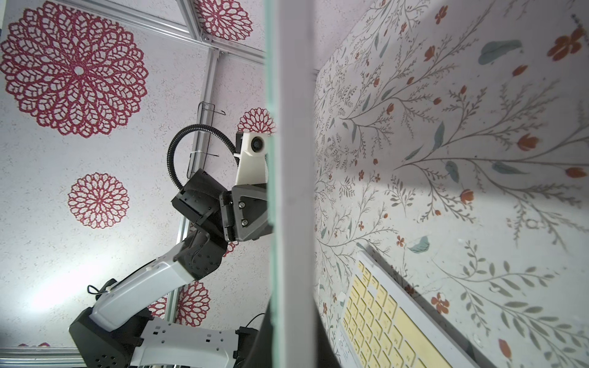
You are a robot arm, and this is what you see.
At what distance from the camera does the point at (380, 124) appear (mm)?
324 mm
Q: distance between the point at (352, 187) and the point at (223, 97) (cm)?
58.2 cm
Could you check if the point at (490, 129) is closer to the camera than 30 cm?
Yes
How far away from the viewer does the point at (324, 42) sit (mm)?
608 mm
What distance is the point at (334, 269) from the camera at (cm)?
39.2 cm
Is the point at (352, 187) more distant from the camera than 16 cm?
Yes
